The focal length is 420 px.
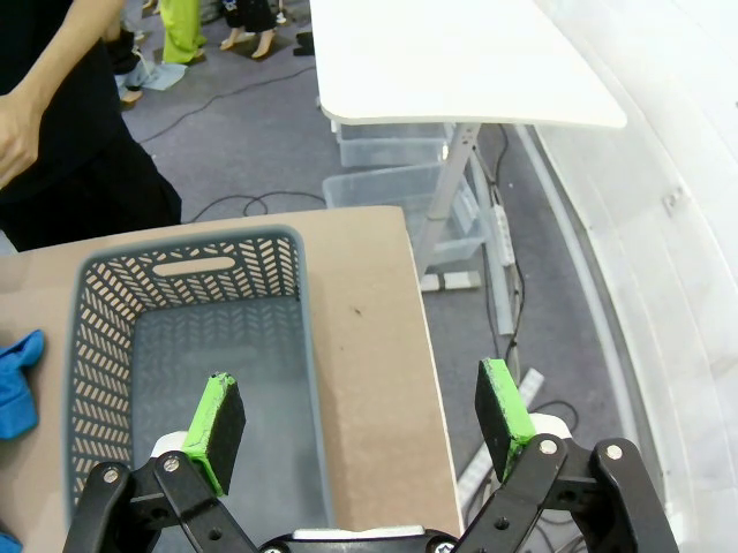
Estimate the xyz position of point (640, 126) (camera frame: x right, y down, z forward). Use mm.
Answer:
(924, -548, 1145)

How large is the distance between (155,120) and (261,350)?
1880 millimetres

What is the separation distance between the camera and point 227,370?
42.2cm

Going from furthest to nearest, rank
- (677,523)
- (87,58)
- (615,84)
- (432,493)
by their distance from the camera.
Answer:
(615,84) > (677,523) > (87,58) > (432,493)

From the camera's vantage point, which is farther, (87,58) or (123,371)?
(87,58)

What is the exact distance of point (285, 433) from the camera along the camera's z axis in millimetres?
398

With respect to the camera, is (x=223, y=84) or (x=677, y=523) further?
(x=223, y=84)

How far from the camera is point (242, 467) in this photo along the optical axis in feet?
1.250

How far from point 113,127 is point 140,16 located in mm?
2736

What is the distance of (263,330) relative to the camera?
443 millimetres

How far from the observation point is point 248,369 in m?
0.424

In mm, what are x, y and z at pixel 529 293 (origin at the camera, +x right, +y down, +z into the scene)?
(609, 23, 1515)

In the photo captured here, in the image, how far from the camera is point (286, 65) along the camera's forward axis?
2.029 metres

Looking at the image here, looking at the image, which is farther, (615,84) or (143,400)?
(615,84)

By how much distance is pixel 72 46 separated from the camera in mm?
370

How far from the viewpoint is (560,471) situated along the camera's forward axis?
0.278 feet

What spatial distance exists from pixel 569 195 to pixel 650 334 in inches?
28.04

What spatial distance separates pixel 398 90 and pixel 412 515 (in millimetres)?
609

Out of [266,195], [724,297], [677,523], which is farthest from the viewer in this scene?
[266,195]

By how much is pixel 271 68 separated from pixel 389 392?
2111 mm

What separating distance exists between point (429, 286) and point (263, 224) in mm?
1049

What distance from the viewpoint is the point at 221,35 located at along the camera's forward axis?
2184 mm

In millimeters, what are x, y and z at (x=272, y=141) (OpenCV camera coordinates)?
(-428, -651, 1766)
